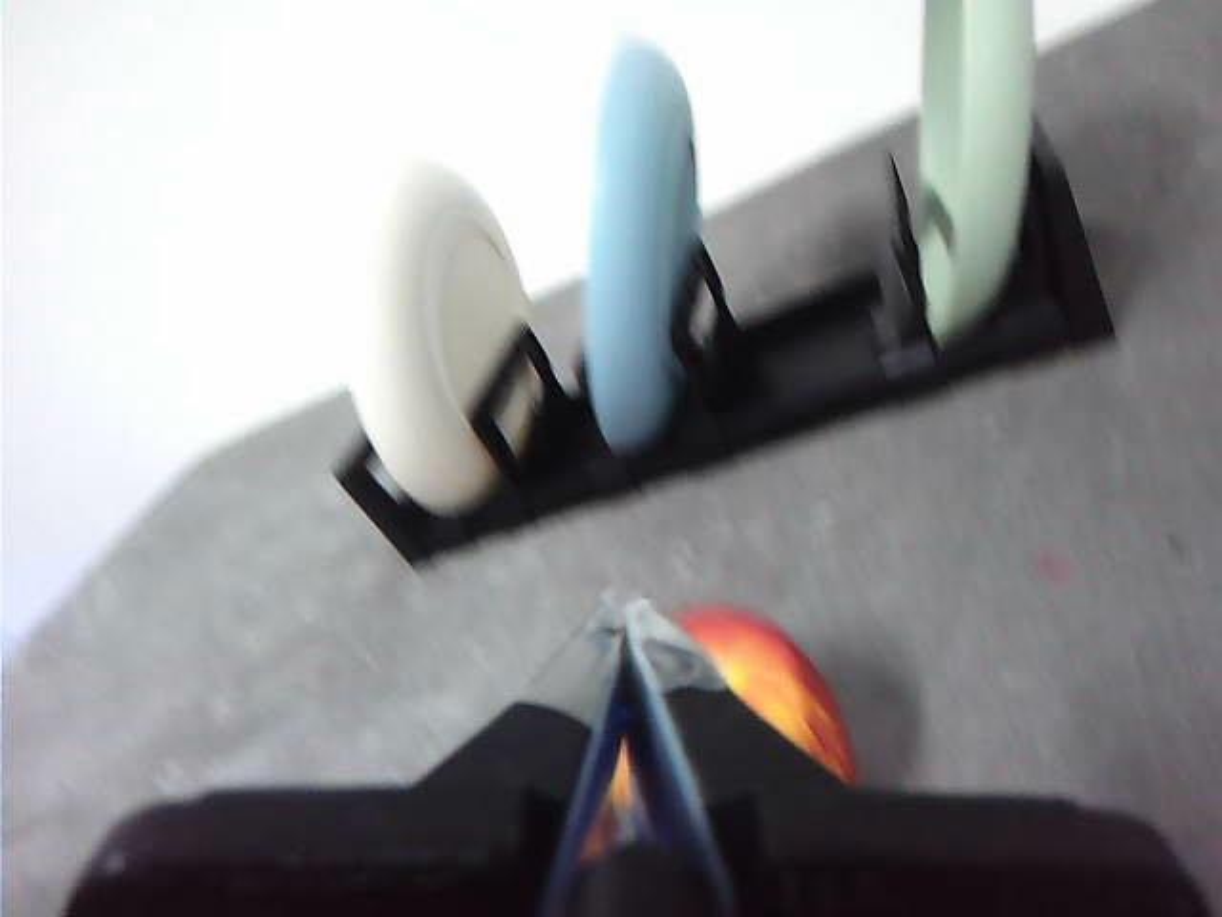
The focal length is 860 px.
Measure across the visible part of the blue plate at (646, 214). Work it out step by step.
Real span ≈ 18.7 cm
Edge pixels: (625, 452), (659, 52)
Span in the image = sqrt((659 - 625)^2 + (452 - 52)^2) = 401 px
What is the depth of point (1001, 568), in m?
0.305
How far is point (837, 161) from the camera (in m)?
0.718
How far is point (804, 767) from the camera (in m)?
0.085
